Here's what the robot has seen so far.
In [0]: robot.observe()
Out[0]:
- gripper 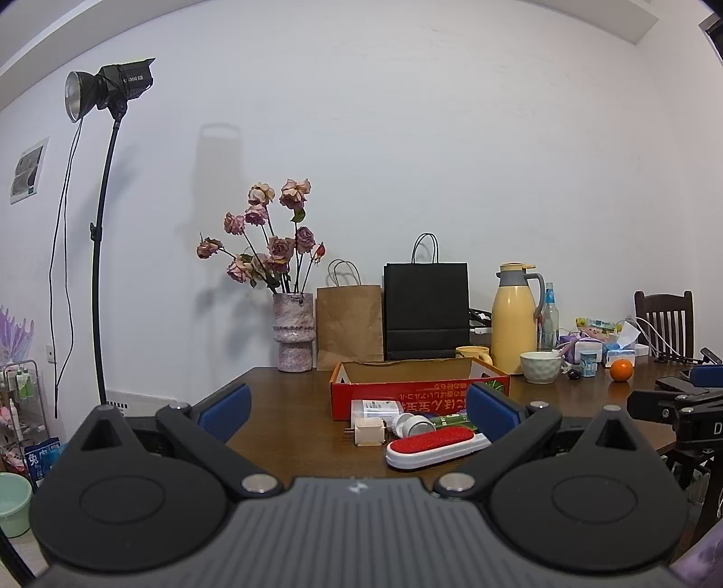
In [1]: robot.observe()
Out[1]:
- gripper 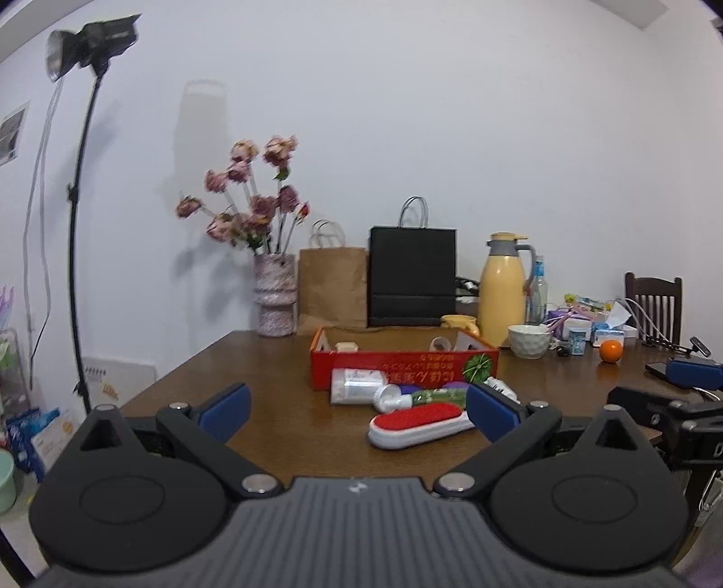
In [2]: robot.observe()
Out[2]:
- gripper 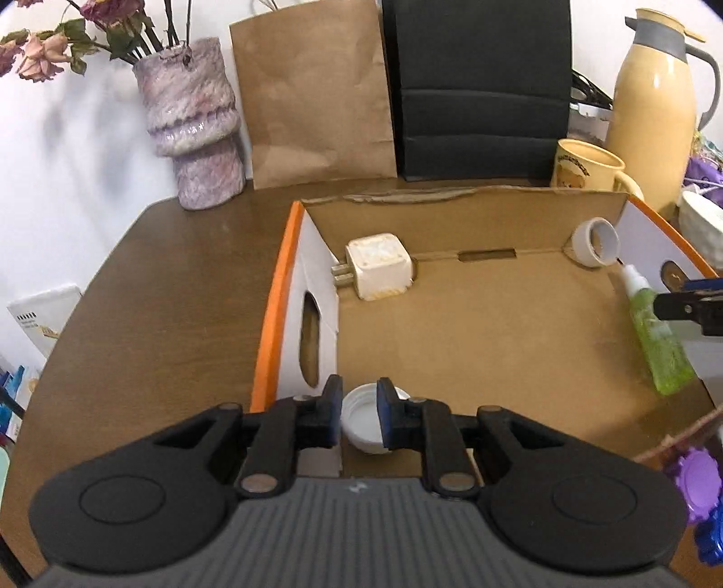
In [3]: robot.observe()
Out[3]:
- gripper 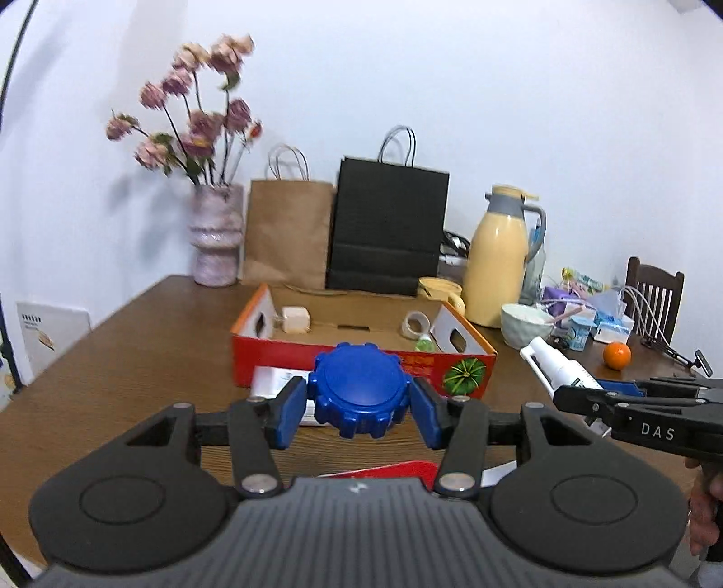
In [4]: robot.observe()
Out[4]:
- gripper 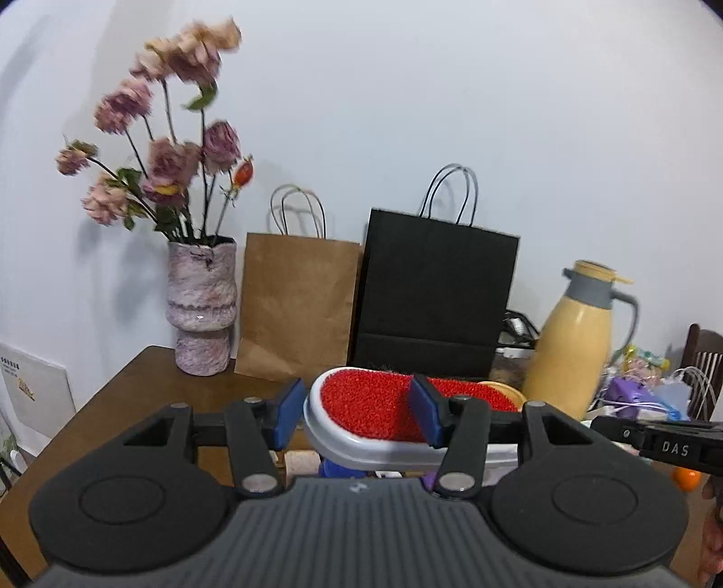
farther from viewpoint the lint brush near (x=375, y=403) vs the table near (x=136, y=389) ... table
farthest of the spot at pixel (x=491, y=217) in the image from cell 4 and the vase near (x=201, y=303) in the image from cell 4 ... spot at pixel (x=491, y=217) in the image from cell 4
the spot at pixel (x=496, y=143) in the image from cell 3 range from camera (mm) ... 815
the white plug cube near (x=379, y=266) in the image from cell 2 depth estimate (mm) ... 245
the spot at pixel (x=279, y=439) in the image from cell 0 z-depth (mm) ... 485
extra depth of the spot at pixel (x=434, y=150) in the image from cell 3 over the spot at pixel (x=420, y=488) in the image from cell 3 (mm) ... 751
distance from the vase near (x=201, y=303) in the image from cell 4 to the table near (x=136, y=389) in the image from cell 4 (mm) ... 193
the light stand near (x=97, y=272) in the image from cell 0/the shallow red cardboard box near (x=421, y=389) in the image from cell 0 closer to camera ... shallow red cardboard box
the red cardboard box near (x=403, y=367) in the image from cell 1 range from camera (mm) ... 555
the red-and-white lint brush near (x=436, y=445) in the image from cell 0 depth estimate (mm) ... 396
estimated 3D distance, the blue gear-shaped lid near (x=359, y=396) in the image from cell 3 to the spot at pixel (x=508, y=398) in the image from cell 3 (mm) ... 372
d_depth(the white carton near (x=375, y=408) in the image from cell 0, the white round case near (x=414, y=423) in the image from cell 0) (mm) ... 69
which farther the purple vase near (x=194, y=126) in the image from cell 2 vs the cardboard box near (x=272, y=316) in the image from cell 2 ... purple vase
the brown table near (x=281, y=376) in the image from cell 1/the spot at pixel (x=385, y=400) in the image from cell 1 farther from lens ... brown table near (x=281, y=376) in the image from cell 1
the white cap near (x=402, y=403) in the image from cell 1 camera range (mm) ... 460
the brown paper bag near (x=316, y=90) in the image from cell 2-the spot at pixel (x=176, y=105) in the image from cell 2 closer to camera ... spot at pixel (x=176, y=105) in the image from cell 2
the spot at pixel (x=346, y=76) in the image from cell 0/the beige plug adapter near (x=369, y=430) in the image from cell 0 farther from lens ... spot at pixel (x=346, y=76) in the image from cell 0
